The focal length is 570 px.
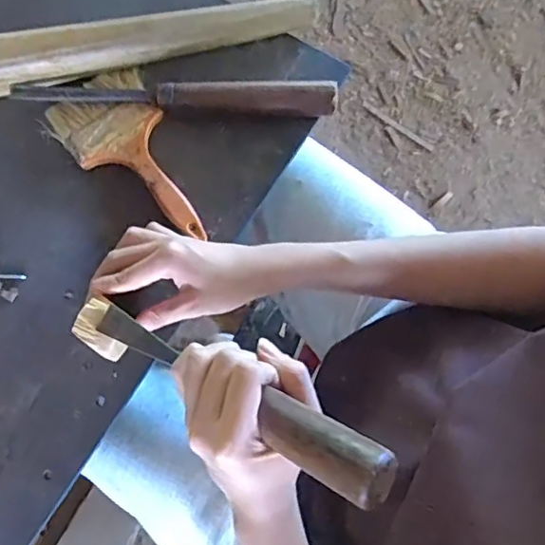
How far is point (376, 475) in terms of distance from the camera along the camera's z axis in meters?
0.297

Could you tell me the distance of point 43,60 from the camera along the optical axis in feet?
1.591

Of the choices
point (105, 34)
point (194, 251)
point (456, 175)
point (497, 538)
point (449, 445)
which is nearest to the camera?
point (497, 538)

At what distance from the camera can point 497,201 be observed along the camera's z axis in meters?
1.340

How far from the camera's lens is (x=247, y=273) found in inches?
17.28

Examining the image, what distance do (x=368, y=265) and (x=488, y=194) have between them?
3.322ft

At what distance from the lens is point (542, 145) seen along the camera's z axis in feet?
4.548

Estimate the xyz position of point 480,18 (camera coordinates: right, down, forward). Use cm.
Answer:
(51.4, -63.7, 147.3)

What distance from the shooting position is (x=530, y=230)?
0.427 meters

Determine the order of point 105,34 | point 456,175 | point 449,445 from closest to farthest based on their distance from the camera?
1. point 449,445
2. point 105,34
3. point 456,175

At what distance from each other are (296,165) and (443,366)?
26.6cm

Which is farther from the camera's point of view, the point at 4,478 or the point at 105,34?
the point at 105,34

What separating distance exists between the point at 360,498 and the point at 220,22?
41.9 centimetres

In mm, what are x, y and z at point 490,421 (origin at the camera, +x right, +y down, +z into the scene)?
(117, 81, 333)

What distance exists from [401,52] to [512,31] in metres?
0.282

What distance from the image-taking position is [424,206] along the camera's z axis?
1.341 meters

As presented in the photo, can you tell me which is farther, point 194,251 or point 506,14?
point 506,14

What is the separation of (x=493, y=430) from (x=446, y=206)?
3.555 ft

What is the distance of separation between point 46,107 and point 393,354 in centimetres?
37.3

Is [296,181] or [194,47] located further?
[296,181]

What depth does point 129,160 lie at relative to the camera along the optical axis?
493mm

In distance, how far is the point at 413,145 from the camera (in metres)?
1.368

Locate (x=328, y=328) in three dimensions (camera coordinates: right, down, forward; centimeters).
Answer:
(5.0, 5.2, 54.2)
